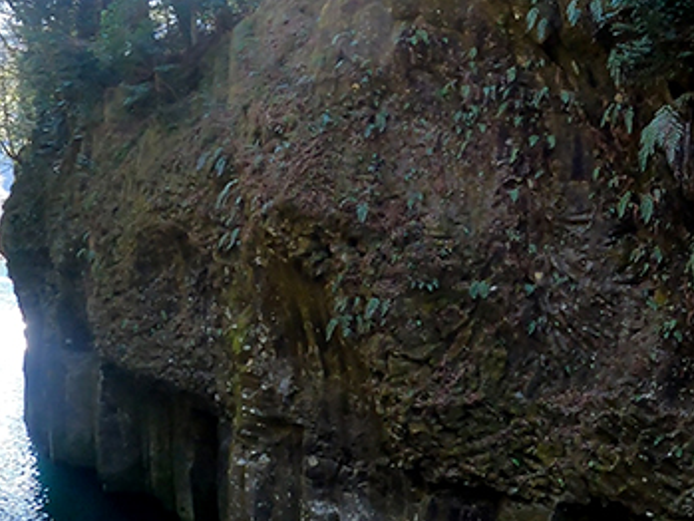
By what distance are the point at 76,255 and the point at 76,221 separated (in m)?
0.82

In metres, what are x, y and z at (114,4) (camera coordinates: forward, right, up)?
(20.86, -5.15, 5.84)

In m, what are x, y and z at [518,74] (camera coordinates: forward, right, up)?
(11.64, 2.35, 2.52)

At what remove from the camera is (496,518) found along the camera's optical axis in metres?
11.3

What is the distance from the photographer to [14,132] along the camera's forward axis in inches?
1111

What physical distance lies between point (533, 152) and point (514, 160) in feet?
0.96

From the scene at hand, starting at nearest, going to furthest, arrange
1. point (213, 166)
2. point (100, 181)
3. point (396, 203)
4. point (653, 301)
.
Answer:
point (653, 301) → point (396, 203) → point (213, 166) → point (100, 181)

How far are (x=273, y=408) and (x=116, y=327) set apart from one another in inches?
272

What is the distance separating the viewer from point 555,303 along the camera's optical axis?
35.9 feet

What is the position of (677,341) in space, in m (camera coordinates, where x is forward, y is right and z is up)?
(9.76, 3.84, -0.93)

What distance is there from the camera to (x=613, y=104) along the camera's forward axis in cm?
1034

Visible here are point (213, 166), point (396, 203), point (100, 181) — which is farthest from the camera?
point (100, 181)

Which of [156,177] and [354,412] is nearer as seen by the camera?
[354,412]

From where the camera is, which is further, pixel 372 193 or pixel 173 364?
pixel 173 364

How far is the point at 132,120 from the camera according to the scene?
68.4 feet

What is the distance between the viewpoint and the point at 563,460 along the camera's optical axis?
34.3 ft

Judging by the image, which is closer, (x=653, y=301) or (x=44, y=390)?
(x=653, y=301)

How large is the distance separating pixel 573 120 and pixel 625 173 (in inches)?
42.1

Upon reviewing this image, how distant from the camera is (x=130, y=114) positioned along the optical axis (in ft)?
68.6

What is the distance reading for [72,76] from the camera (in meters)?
22.6

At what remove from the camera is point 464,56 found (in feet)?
40.4

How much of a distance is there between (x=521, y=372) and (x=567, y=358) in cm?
66

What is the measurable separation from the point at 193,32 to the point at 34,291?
8.92m
